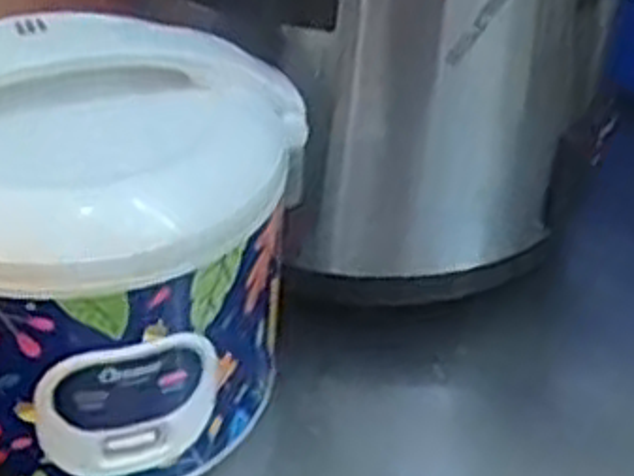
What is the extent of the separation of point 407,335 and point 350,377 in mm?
51

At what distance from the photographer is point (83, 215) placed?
64.5 cm

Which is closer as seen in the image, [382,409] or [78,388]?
[78,388]

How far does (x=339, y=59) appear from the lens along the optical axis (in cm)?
75.9

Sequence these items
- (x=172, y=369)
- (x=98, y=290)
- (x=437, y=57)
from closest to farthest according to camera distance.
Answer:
(x=98, y=290), (x=172, y=369), (x=437, y=57)

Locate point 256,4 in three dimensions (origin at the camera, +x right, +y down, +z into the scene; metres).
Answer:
(-0.039, -0.152, 0.743)

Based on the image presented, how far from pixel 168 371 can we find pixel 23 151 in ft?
0.48

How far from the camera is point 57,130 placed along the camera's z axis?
0.64 metres

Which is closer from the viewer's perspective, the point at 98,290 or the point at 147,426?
the point at 98,290

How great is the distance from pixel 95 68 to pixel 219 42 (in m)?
0.07

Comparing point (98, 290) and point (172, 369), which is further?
point (172, 369)

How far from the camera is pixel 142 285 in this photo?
0.57 meters

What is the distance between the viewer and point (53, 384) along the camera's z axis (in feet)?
1.98

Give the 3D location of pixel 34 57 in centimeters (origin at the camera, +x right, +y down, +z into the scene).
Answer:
(-16.3, -10.4, 65.3)

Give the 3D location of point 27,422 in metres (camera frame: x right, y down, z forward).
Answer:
(-0.158, 0.101, 0.619)

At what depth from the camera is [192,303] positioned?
0.60 m

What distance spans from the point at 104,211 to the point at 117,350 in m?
0.09

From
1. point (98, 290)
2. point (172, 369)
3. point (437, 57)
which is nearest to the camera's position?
point (98, 290)

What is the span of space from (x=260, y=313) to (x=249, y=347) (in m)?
0.02

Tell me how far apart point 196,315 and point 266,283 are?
0.226 ft

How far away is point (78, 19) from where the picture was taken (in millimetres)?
702

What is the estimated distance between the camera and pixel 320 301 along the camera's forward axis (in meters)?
0.81

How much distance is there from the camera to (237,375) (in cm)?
66.6
